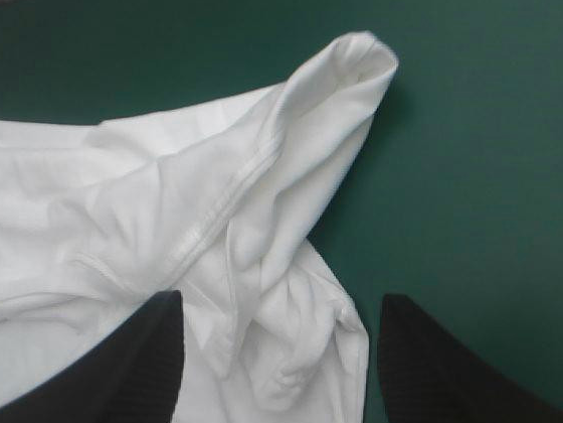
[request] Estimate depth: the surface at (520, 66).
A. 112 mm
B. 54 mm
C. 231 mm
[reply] C. 231 mm
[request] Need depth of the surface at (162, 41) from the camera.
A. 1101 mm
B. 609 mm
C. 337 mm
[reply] C. 337 mm
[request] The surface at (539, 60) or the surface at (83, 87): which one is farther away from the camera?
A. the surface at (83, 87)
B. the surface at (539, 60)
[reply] A. the surface at (83, 87)
